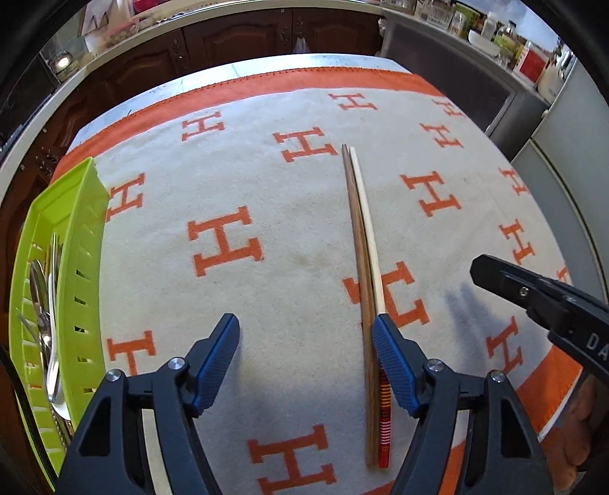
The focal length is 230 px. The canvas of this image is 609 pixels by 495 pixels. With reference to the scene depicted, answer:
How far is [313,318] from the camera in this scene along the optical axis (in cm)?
13.4

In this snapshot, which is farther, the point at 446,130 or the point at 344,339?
the point at 446,130

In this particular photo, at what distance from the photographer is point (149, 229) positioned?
15.3 centimetres

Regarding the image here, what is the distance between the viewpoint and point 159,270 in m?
0.14

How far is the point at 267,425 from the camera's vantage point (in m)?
0.11

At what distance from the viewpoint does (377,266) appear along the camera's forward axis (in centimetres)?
14.3

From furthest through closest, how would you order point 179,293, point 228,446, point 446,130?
point 446,130, point 179,293, point 228,446

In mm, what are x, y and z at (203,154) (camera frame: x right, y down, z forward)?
(-90, -94, 185)

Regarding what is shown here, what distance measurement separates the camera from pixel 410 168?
18.7 cm

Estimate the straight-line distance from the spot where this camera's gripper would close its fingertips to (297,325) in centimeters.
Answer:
0.5

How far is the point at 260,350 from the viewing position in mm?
125

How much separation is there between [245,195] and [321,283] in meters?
0.09

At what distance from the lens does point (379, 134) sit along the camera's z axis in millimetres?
204

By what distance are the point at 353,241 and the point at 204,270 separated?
0.327 ft

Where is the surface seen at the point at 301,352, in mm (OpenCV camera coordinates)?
(-1, 54, 126)

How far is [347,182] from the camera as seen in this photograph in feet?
0.57

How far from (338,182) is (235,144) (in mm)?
102

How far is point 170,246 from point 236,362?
0.09 metres

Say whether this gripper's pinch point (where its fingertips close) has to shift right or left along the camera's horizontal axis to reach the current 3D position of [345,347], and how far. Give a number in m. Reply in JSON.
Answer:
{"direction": "right", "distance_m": 0.024}

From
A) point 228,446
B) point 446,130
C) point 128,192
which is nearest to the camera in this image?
point 228,446

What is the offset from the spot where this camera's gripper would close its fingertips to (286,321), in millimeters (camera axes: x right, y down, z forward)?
(-10, 2, 2)

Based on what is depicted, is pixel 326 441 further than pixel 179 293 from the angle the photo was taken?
No

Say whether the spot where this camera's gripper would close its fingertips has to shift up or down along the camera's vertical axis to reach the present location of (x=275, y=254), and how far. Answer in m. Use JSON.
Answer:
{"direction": "up", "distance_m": 0.037}

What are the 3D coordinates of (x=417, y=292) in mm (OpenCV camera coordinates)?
(76, 23, 142)

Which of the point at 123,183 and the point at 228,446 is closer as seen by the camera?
the point at 228,446

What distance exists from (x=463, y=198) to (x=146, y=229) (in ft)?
0.91

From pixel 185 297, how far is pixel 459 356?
0.615 ft
